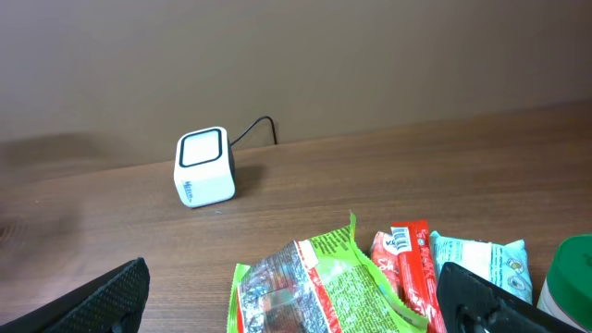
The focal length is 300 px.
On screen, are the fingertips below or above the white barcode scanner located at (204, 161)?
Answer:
below
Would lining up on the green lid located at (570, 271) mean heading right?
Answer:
yes
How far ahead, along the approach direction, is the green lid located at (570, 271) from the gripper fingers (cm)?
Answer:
5.7 centimetres
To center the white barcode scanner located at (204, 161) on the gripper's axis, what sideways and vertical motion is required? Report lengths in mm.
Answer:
left: 142 millimetres / down: 120 millimetres
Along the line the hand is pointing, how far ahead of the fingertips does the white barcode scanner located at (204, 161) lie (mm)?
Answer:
361 millimetres
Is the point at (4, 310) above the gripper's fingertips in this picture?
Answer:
no
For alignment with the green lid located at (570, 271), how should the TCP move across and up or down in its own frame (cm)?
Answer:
right: 15.6 centimetres / down: 5.3 centimetres
